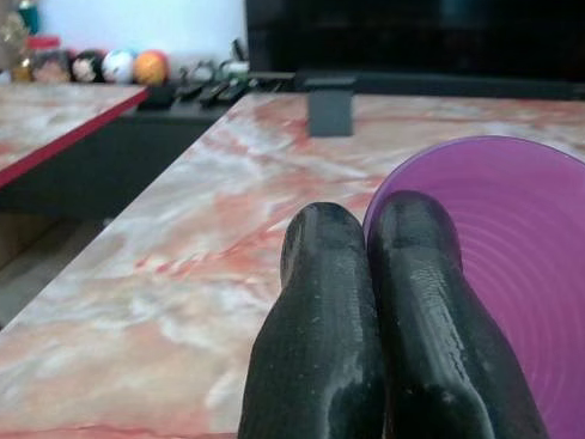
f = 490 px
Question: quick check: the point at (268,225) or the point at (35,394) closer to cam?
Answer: the point at (35,394)

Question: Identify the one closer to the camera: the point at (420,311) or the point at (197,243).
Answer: the point at (420,311)

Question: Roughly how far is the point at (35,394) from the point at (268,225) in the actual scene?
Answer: 24 centimeters

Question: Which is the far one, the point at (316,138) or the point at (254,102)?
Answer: the point at (254,102)

